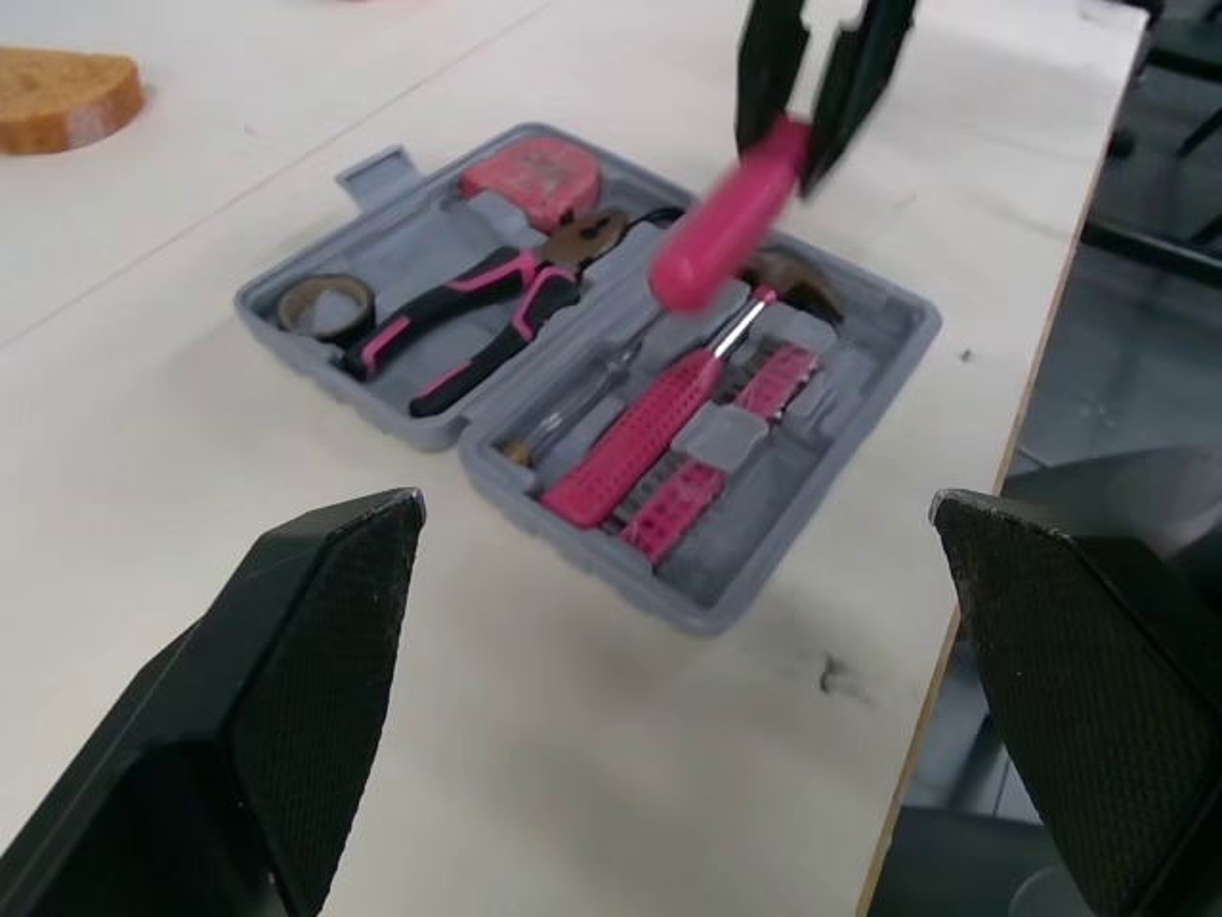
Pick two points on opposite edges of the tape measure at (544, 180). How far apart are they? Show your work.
Physical size ≈ 6.2 cm
Endpoints: (489, 155), (597, 204)
Size in the image = √((597 − 489)² + (204 − 155)²) = 119 px
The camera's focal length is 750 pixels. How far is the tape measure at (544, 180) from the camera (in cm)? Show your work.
Distance = focal length × physical size / size in the image = 750 × 6.2 / 119 = 39.1 cm
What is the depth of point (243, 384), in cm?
30.5
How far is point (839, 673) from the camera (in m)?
0.249
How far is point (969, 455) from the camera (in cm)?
31.0
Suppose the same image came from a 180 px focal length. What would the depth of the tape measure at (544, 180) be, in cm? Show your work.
Distance = focal length × physical size / size in the image = 180 × 6.2 / 119 = 9.4 cm
